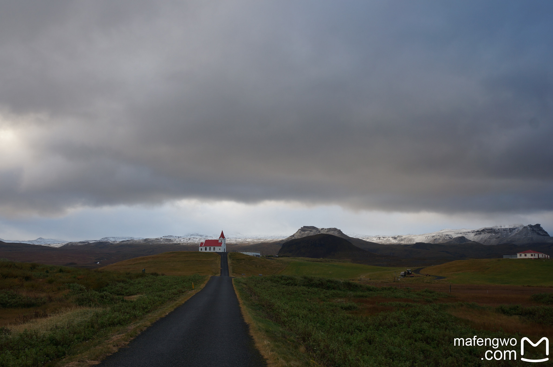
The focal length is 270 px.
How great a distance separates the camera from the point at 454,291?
5191 cm

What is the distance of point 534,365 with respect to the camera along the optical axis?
14492mm

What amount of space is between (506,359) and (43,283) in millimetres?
48812

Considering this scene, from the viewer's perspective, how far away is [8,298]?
86.2 ft

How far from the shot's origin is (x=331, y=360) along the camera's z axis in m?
13.5

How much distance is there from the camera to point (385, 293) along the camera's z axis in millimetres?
44344

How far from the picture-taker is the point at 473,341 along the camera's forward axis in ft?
60.2

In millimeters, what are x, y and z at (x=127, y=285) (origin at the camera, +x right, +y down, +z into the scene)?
(-23860, 16281, 42969)

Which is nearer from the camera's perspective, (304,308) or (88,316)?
(88,316)

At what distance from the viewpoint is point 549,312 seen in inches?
1010

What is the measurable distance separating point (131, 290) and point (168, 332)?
26.4 metres

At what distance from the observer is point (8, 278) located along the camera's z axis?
110 feet

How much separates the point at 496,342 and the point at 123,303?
1236 inches

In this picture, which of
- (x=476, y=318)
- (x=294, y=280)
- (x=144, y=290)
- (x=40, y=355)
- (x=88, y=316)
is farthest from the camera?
(x=294, y=280)

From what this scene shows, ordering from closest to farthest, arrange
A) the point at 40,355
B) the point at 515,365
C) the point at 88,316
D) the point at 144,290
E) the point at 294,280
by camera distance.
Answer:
the point at 40,355, the point at 515,365, the point at 88,316, the point at 144,290, the point at 294,280

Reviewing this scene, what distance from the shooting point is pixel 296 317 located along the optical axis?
22.8 m

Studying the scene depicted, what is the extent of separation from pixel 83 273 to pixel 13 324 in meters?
32.4

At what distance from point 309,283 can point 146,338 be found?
42588 millimetres

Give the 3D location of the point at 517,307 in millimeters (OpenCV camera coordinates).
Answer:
(25775, 13285, 28734)

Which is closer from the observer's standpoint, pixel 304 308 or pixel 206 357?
pixel 206 357

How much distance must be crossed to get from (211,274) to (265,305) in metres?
52.8

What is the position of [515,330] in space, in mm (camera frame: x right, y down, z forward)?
(18522, 11447, 20859)

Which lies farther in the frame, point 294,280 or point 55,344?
point 294,280
